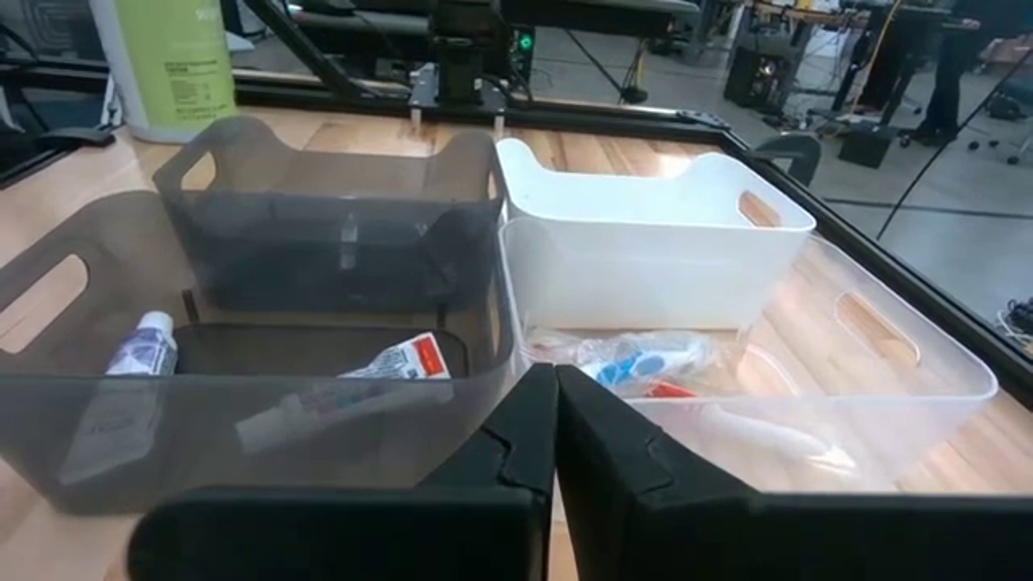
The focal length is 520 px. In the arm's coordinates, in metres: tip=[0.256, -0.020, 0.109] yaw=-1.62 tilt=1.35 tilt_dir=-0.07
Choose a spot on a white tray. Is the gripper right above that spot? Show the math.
White tray: pixel (648, 242)
Where the gripper would land: below the picture
Gap right in the picture ≈ 0.073 m
Gap up in the picture ≈ 0.189 m
Picture right, in the arm's axes = (cos(yaw), sin(yaw)) = (cos(-1.62), sin(-1.62)) = (-0.049, -0.999)
Picture up, in the arm's axes = (-sin(yaw), cos(yaw)) = (0.999, -0.049)
Move = gap right × picture right + gap up × picture up = 0.073 × (-0.049, -0.999) + 0.189 × (0.999, -0.049) = (0.185, -0.082) m
Goal = tip + move = (0.256, -0.020) + (0.185, -0.082) = (0.441, -0.102) m
Distance to move = √(0.185² + (-0.082)²) = 0.202 m
Lined up (within 0.02 m)? 0.202 ≥ 0.02, so no
